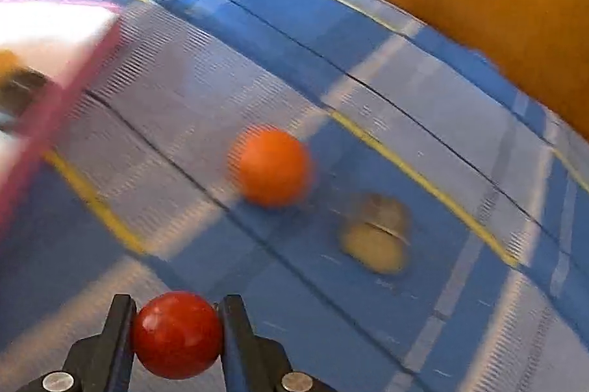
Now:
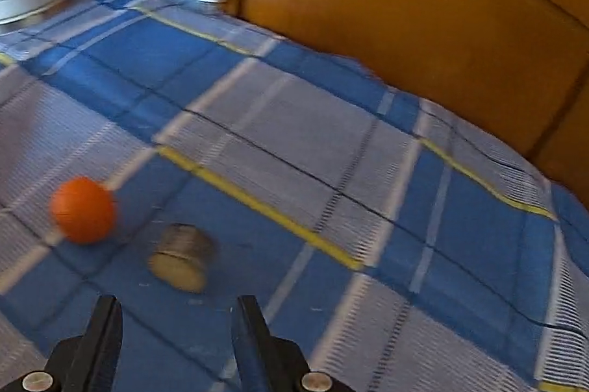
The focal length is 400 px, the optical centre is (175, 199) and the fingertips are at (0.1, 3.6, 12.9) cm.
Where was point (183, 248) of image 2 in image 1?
[391, 223]
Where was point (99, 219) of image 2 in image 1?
[292, 177]
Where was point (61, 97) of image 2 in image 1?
[211, 40]
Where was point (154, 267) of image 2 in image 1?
[349, 240]
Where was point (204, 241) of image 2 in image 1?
[405, 217]
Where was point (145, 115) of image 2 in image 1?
[308, 74]
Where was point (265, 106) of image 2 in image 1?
[422, 87]
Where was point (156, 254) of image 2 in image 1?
[362, 226]
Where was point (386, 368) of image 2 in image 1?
[534, 369]
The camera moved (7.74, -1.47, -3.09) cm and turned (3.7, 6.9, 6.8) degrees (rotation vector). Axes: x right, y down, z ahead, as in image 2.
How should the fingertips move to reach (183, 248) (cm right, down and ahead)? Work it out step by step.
In image 1: (391, 223)
Lens distortion: too large to triangulate
Depth by eye ≈ 21.2 cm
Right of the camera = (x - centre x) · depth / focal length = (183 - 175) · 21.2 / 400 = 0.4 cm
Down from the camera = (y - centre y) · depth / focal length = (248 - 199) · 21.2 / 400 = 2.6 cm
Offset = (right, down, depth) - fingertips = (0.4, 2.6, 21.2) - (0.1, 3.6, 12.9) = (0.3, -1.0, 8.3) cm
Is that point where the fingertips would close? no
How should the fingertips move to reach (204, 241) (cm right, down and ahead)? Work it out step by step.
In image 1: (405, 217)
Lens distortion: too large to triangulate
Depth by eye ≈ 21.9 cm
Right of the camera = (x - centre x) · depth / focal length = (204 - 175) · 21.9 / 400 = 1.6 cm
Down from the camera = (y - centre y) · depth / focal length = (241 - 199) · 21.9 / 400 = 2.3 cm
Offset = (right, down, depth) - fingertips = (1.6, 2.3, 21.9) - (0.1, 3.6, 12.9) = (1.5, -1.3, 9.0) cm
Is that point where the fingertips would close? no
